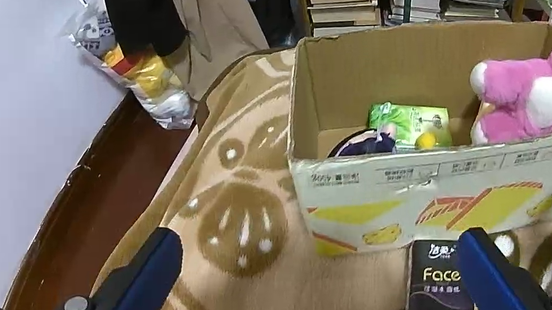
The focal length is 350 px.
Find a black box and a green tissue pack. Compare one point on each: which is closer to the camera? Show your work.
Black box: pixel (438, 304), depth ~ 19.8 cm
Green tissue pack: pixel (414, 120), depth ~ 29.6 cm
Depths: 19.8 < 29.6
Closer: black box
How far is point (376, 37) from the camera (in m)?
0.278
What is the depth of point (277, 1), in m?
1.009
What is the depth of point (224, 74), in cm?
62.9
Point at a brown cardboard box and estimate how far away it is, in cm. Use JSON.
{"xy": [367, 202], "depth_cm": 20.1}
